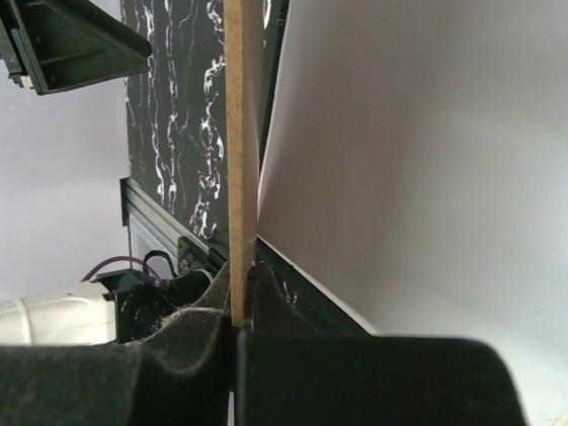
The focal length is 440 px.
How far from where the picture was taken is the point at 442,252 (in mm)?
304

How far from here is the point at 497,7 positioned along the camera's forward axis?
0.25 metres

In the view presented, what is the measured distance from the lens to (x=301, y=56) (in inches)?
14.49

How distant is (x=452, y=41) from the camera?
270 millimetres

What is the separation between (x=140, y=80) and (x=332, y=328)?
44.9 centimetres

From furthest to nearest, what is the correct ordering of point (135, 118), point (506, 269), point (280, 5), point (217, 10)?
point (135, 118) > point (217, 10) > point (280, 5) > point (506, 269)

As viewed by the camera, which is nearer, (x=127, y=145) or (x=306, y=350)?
(x=306, y=350)

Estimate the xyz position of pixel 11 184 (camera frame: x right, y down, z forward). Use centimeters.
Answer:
(-41.1, -4.3, 64.4)

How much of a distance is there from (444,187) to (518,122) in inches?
2.39

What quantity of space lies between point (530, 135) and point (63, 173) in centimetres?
65.8

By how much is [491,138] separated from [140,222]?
0.61 m

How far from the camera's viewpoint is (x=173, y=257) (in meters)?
0.67

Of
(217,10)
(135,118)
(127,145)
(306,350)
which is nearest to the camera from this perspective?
(306,350)

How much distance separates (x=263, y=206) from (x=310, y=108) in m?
0.12

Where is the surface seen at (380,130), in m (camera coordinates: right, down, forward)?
(0.070, -0.060, 0.323)

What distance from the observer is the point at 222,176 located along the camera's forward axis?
50.9 cm

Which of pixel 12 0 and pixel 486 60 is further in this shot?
pixel 12 0

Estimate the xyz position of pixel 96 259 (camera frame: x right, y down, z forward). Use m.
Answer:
(-0.344, 0.085, 0.789)

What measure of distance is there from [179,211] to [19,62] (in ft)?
1.06

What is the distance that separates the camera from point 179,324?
0.09 m

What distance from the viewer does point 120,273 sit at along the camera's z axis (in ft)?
1.68

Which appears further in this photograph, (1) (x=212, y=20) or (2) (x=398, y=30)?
(1) (x=212, y=20)

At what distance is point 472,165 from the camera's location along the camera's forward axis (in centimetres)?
27.6
